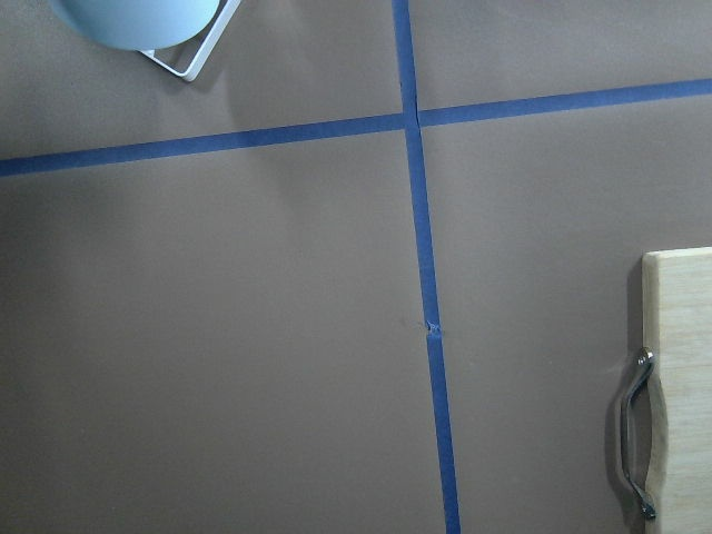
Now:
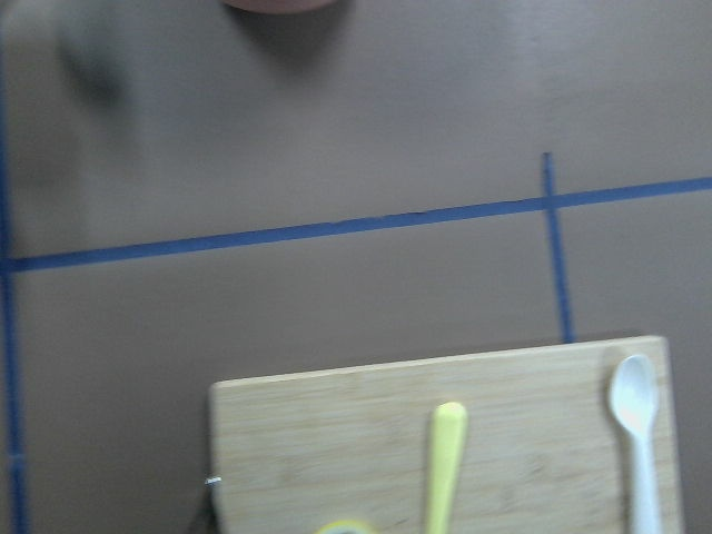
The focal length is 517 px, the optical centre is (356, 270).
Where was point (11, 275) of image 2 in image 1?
[423, 129]
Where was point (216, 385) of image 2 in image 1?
[657, 255]
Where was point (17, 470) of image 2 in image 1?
[434, 341]
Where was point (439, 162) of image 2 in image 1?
out of view
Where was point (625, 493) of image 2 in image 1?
out of view
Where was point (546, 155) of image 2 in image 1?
out of view
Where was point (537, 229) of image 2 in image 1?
out of view
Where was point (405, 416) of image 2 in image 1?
out of view
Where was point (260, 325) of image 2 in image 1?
[696, 187]
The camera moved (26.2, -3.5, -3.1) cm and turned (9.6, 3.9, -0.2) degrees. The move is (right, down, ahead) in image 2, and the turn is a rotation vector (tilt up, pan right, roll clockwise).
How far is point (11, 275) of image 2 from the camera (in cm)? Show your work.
Same point in image 1: (423, 129)
Lens distortion: small
Corrected for the turn = (423, 129) rotated by (-9.6, -3.9, 0.2) degrees = (386, 220)
Disparity in x = 386 - 11 = 375 px
Pixels from centre = 386 - 356 = 30 px
Depth = (focal length * move right - pixels from centre * move ahead) / disparity = (517 * 26.2 - 30 * (-3.1)) / 375 = (13545.4 - (-93)) / 375 = 13638.4 / 375 = 36.4 cm
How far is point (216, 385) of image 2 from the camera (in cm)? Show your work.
Same point in image 1: (657, 255)
Lens distortion: small
Corrected for the turn = (657, 255) rotated by (-9.6, -3.9, 0.2) degrees = (614, 342)
Disparity in x = 614 - 216 = 398 px
Pixels from centre = 614 - 356 = 258 px
Depth = (focal length * move right - pixels from centre * move ahead) / disparity = (517 * 26.2 - 258 * (-3.1)) / 398 = (13545.4 - (-799.8)) / 398 = 14345.2 / 398 = 36.0 cm
